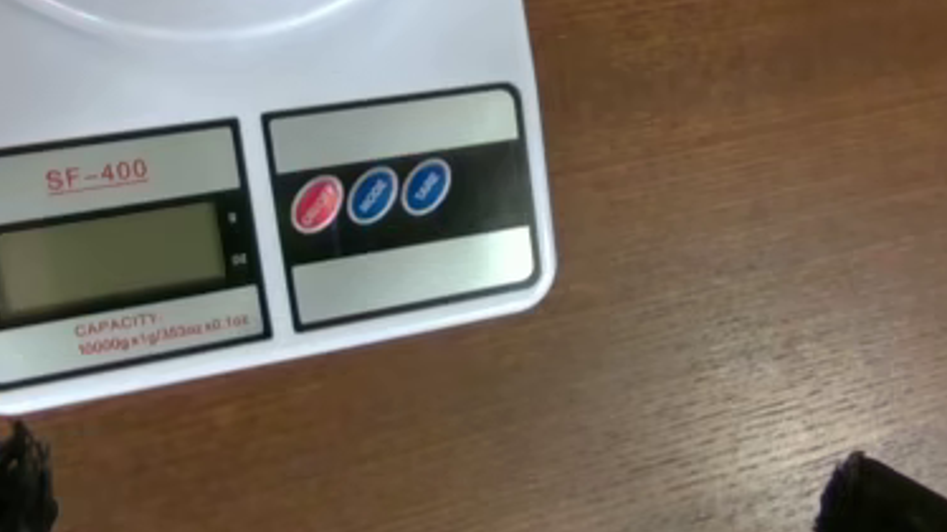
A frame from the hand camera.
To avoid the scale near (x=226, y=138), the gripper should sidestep right.
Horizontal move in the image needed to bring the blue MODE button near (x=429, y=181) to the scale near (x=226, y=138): left.
